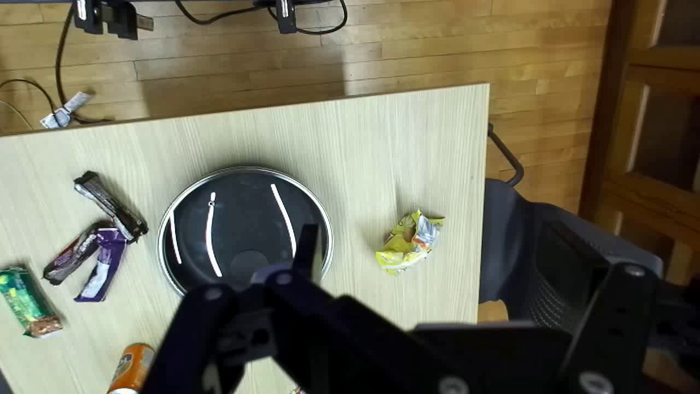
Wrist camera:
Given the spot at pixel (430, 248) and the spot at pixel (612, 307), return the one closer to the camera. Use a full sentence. Between the spot at pixel (430, 248) and the spot at pixel (612, 307), the one that comes first in depth is the spot at pixel (612, 307).
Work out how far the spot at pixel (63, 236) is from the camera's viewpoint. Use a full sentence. The distance between the lens and the spot at pixel (63, 236) is 63.5cm.
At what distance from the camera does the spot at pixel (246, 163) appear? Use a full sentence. The estimated depth of the spot at pixel (246, 163) from the camera is 66.0cm.
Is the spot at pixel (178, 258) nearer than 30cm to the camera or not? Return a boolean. False
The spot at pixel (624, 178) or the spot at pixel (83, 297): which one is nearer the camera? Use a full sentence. Between the spot at pixel (624, 178) and the spot at pixel (83, 297), the one closer to the camera is the spot at pixel (83, 297).
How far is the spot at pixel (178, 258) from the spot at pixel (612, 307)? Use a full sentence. The real-world distance between the spot at pixel (178, 258) and the spot at pixel (612, 307) is approximately 67.8cm.
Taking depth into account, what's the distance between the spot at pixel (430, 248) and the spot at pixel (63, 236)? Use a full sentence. The real-world distance between the spot at pixel (430, 248) and the spot at pixel (63, 236) is approximately 60.4cm.
